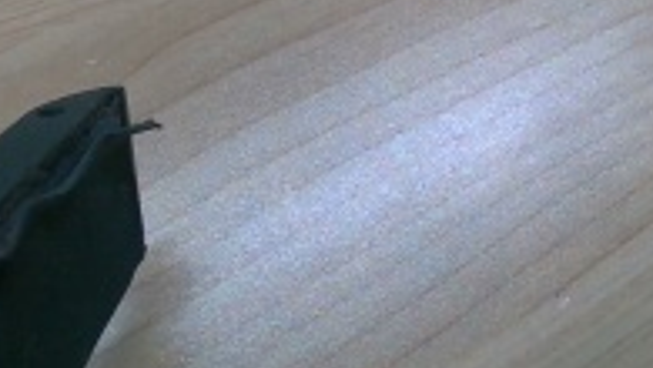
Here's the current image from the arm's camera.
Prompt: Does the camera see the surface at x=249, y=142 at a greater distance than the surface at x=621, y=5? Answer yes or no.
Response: no

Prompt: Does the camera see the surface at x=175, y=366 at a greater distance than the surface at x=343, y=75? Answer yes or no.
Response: no

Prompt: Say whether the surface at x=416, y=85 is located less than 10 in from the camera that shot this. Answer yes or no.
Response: yes

